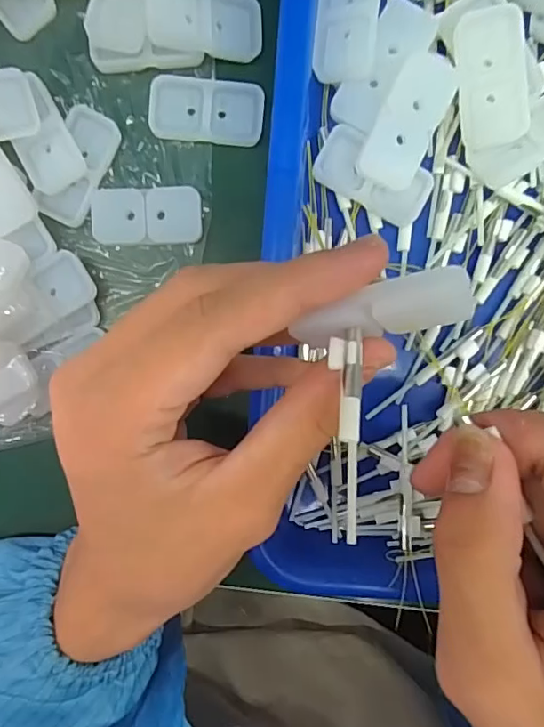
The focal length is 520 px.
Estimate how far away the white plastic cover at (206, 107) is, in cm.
21.7
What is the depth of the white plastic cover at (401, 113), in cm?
19.9
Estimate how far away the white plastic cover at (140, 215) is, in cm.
22.3
